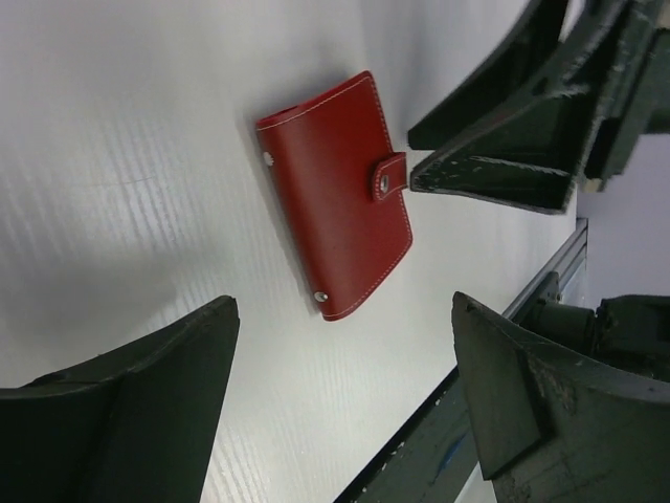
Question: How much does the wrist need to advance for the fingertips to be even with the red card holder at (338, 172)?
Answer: approx. 0.074 m

